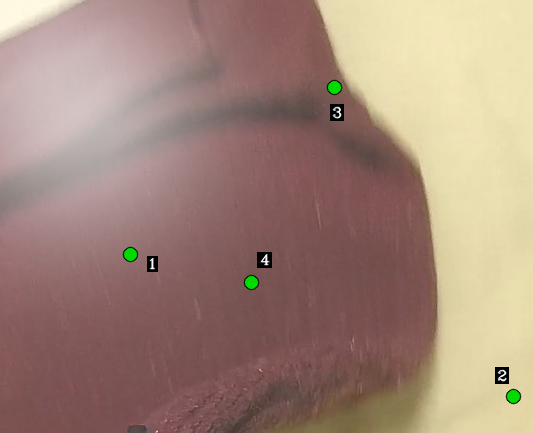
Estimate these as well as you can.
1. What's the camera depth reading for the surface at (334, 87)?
214 mm
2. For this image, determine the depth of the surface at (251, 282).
182 mm
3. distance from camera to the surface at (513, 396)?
144 mm
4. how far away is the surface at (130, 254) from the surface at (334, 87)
128 mm
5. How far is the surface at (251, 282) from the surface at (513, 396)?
118 mm
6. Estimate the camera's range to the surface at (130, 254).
199 mm
